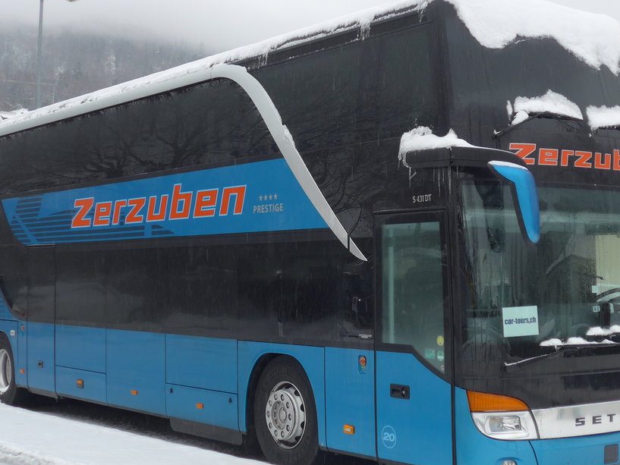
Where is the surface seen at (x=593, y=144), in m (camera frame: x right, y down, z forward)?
(2.43, -0.75, 7.77)

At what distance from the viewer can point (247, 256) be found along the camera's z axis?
950 cm

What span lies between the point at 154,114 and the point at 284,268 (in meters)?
3.22

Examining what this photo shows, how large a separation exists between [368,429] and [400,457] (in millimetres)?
425

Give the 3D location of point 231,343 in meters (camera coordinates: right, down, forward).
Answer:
(-0.83, 1.17, 9.66)

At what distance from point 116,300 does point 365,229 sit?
4766 millimetres

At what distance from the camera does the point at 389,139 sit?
7.85m

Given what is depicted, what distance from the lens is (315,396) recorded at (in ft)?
28.0

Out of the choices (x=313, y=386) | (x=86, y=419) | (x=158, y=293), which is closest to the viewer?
(x=313, y=386)

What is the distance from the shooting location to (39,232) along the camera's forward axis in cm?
1346

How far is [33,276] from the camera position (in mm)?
13582

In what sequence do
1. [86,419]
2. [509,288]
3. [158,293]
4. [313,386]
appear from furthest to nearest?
[86,419] → [158,293] → [313,386] → [509,288]

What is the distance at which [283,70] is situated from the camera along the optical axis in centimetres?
915

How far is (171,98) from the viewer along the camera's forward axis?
1082 centimetres

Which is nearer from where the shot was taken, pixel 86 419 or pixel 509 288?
pixel 509 288

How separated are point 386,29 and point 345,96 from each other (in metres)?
0.73

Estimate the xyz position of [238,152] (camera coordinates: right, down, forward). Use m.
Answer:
(-0.75, -0.84, 9.61)

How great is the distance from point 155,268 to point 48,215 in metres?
3.10

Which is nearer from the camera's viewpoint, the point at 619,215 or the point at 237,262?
the point at 619,215

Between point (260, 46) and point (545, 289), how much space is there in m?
4.16

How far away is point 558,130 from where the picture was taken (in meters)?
7.62

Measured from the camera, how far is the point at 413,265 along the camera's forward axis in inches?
297

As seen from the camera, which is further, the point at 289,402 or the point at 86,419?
the point at 86,419
